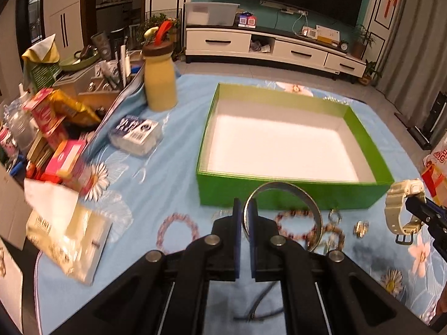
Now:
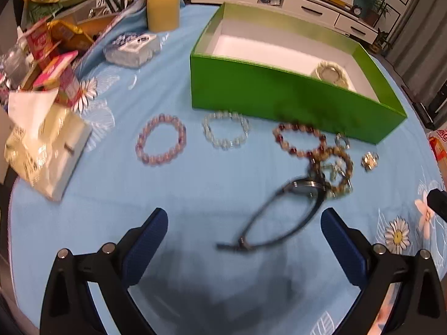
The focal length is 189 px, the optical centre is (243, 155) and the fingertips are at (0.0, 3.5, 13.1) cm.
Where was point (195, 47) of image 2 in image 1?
[199, 157]
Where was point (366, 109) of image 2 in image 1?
[355, 187]
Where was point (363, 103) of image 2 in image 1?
[352, 186]
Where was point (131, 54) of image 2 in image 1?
[136, 145]
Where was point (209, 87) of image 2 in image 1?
[215, 193]
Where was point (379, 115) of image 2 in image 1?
[368, 188]
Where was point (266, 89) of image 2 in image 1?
[265, 192]
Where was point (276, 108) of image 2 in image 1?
[275, 198]
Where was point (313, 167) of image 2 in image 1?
[308, 250]
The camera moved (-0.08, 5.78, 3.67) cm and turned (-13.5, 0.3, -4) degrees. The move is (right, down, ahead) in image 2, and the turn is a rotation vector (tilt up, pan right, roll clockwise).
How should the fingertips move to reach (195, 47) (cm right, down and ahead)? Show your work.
Same point in image 1: (199, 157)
Lens distortion: too large to triangulate
Depth by eye ≈ 15.1 cm
Right of the camera ≈ -4.5 cm
Down from the camera ≈ -10.1 cm
Offset = (right, down, depth) - fingertips = (-4.5, -10.1, 15.1) - (0.0, 3.5, 13.1) = (-4.5, -13.6, 2.0) cm
Between the fingers? no
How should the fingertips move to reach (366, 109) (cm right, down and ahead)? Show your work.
Same point in image 1: (355, 187)
Lens distortion: too large to triangulate
Depth by eye ≈ 18.1 cm
Right of the camera ≈ 14.2 cm
Down from the camera ≈ -5.3 cm
Offset = (right, down, depth) - fingertips = (14.2, -5.3, 18.1) - (0.0, 3.5, 13.1) = (14.2, -8.8, 5.0) cm
Between the fingers? no
